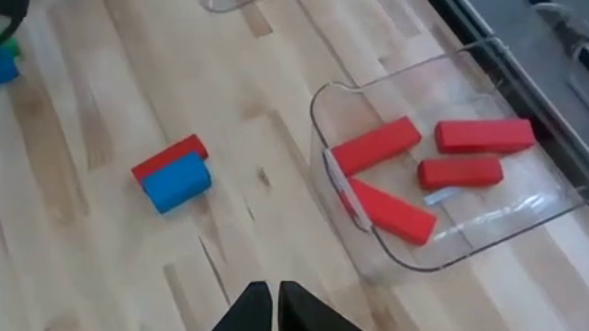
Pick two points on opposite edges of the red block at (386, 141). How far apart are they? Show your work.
True size ≈ 8.7 cm
Opposite edges: (339, 164), (416, 128)
Apparent size = √((416 − 339)² + (164 − 128)²) = 85 px
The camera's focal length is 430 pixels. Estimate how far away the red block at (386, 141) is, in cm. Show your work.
Distance = focal length × true size / apparent size = 430 × 8.7 / 85 = 44.0 cm
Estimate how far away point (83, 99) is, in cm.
47.3
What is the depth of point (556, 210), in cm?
41.4
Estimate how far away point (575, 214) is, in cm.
41.3
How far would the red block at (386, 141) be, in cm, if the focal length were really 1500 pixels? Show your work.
Distance = focal length × true size / apparent size = 1500 × 8.7 / 85 = 153.5 cm
